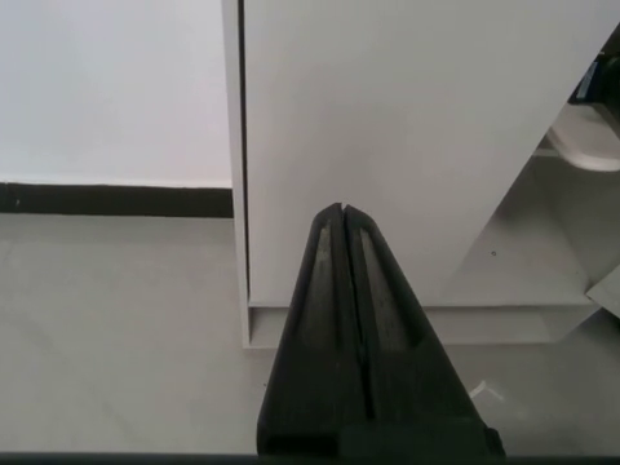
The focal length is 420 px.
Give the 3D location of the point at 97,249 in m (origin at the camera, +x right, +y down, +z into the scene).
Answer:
(-0.394, 0.032, 0.768)

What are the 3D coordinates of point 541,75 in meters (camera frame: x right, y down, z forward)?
(0.186, -0.126, 0.335)

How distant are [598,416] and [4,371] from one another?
3.214 feet

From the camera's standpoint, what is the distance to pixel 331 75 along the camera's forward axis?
31.8cm

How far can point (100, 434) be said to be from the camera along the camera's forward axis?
59.9 cm

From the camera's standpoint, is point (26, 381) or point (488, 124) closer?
point (488, 124)

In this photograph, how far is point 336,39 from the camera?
0.973 ft

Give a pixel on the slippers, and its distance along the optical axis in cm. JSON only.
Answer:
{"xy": [601, 140], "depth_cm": 42.4}

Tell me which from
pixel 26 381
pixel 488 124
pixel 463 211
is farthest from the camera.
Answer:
pixel 26 381

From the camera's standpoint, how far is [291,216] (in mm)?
437

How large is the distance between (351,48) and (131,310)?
0.595 m

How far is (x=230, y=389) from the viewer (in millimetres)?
660

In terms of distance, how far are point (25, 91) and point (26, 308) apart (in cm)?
35.2

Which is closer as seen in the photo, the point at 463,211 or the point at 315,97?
the point at 315,97

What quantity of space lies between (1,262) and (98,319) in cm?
21.8

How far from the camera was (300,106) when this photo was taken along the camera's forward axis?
13.23 inches

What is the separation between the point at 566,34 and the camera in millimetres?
310

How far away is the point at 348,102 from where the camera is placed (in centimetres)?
33.7
